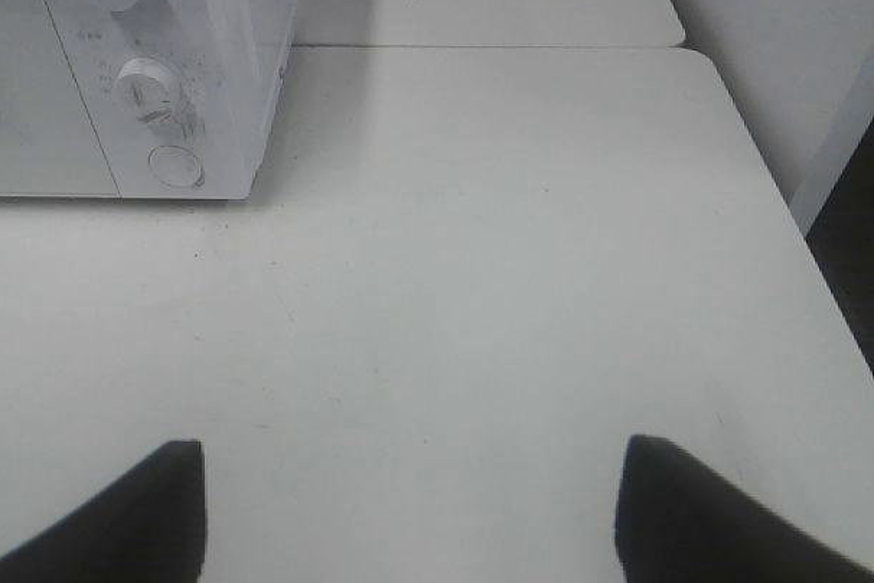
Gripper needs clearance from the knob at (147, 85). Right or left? right
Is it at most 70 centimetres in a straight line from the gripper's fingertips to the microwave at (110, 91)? yes
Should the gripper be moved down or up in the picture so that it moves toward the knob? up
